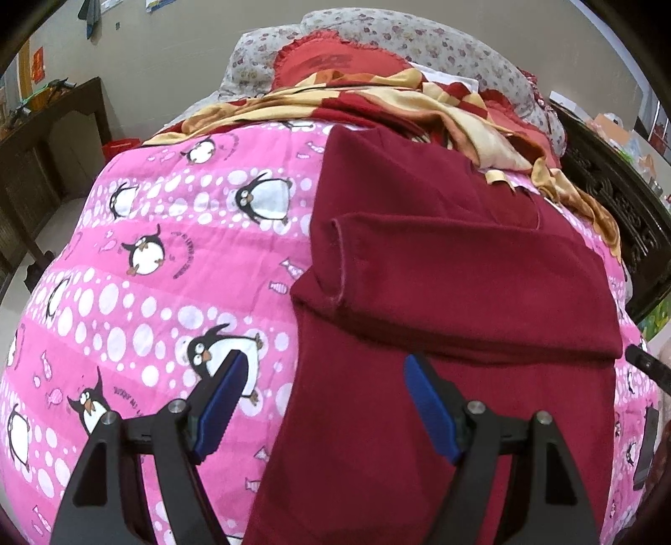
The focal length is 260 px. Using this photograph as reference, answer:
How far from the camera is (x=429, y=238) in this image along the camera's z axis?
17.6 cm

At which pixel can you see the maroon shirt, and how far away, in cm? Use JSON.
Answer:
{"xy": [440, 294], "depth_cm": 16.2}

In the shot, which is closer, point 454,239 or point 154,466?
point 154,466

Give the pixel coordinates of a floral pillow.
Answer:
(419, 38)

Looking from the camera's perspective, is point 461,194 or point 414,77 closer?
point 461,194

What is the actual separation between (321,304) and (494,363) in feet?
0.445

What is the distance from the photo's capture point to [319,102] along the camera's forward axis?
24.9 cm

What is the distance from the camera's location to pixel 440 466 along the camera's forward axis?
0.379ft

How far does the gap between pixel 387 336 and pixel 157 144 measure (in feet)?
1.258

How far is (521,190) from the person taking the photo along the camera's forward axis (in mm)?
227

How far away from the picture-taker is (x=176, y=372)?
13.7cm

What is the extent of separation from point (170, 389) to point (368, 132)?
256mm

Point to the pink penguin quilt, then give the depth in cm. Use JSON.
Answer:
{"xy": [146, 294], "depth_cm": 15.4}

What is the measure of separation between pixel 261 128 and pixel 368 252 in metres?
0.194

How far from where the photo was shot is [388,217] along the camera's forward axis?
0.179 m

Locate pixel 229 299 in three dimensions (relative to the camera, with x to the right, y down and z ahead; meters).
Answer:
(-0.066, 0.009, 0.170)

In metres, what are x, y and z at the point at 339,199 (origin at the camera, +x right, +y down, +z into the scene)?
(0.011, -0.064, 0.182)

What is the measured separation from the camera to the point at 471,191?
20.1cm

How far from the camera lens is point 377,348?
157 mm

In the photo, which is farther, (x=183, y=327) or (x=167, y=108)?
(x=167, y=108)
